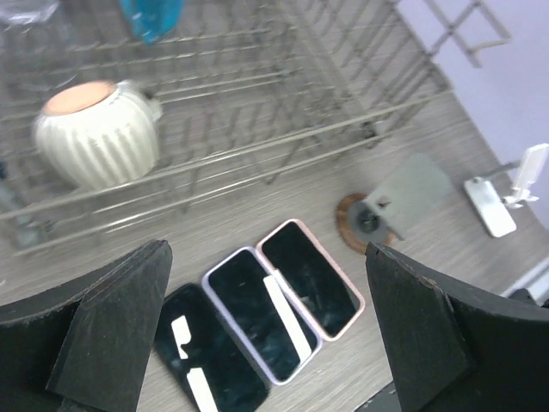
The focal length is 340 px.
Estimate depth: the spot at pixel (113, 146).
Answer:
280 mm
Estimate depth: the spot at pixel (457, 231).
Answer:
557 mm
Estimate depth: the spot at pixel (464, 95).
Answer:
739 mm
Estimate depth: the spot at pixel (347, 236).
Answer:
473 mm
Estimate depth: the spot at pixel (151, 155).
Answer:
317 mm
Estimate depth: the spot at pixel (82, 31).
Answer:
453 mm
